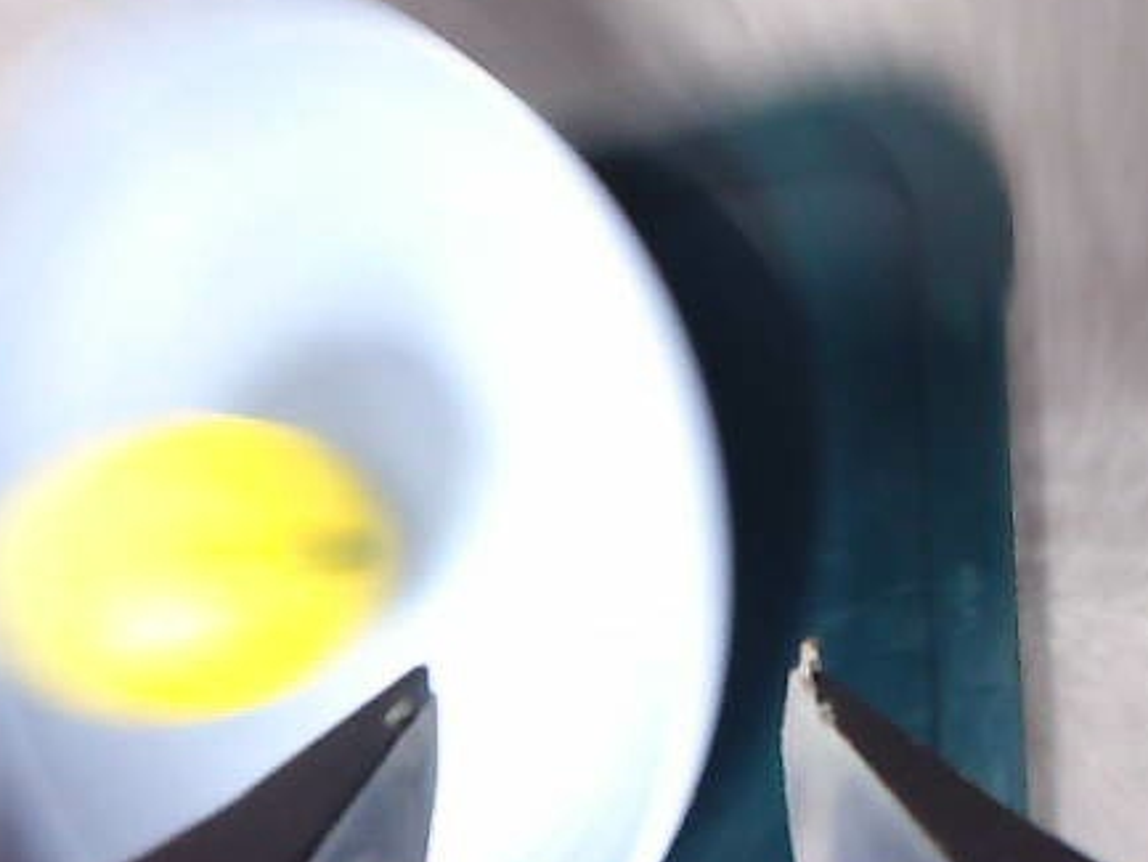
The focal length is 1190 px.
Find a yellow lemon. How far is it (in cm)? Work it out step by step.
Position in the image: (178, 568)
Endpoints: (140, 430), (233, 710)
Size in the image = √((233 - 140)² + (710 - 430)²) = 295 px
Real size ≈ 5.0 cm
Depth = focal length · real size / size in the image = 1190 · 5.0 / 295 = 20.2 cm
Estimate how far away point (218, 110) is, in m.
0.229
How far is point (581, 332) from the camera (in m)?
0.201
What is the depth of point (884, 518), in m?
0.192
